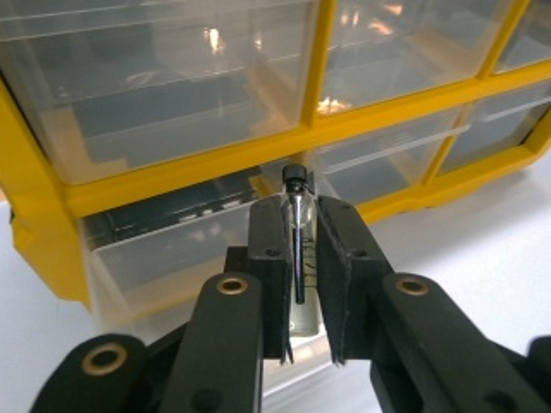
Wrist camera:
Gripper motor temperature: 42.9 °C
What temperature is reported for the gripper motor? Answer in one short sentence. The gripper motor temperature is 42.9 °C.
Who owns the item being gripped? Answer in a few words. Can't tell from the photo.
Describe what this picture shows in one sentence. A black gripper holds a small clear vial with a black cap in front of a yellow-framed cabinet of clear plastic drawers, one of which is pulled open.
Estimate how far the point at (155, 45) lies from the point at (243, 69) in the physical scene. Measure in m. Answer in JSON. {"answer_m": 0.038}
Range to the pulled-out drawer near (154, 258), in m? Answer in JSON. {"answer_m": 0.186}
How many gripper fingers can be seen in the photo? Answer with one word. Two
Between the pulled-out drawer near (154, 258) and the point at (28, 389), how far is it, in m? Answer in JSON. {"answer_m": 0.120}
